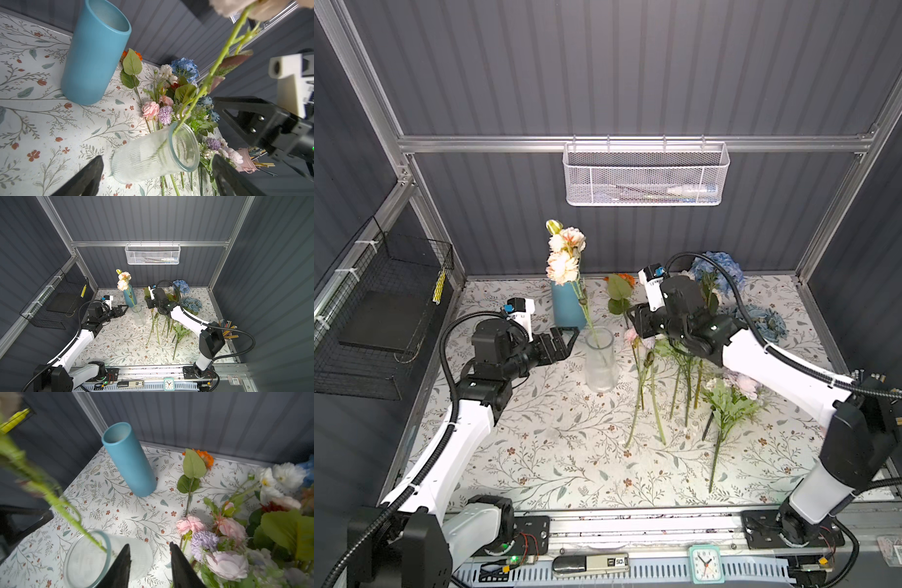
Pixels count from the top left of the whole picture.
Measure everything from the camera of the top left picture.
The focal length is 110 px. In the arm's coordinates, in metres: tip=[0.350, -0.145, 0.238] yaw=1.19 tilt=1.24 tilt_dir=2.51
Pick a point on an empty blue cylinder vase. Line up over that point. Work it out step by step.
Empty blue cylinder vase: pixel (94, 55)
Where the gripper would land: (93, 182)
Error right in the image: about -0.085 m
Error up in the image: about 0.148 m
Image right, in the arm's axes = (cos(yaw), sin(yaw)) = (cos(1.19), sin(1.19)) = (0.372, 0.928)
Image up, in the arm's axes = (-sin(yaw), cos(yaw)) = (-0.928, 0.372)
Move = error right * image right + error up * image up = -0.085 * (0.372, 0.928) + 0.148 * (-0.928, 0.372) = (-0.169, -0.024) m
New position = tip + move = (0.350, -0.145) + (-0.169, -0.024) = (0.181, -0.169) m
Distance to move = sqrt((-0.169)^2 + (-0.024)^2) = 0.171 m
Lined up to begin with (within 0.02 m)? 0.171 >= 0.02, so no
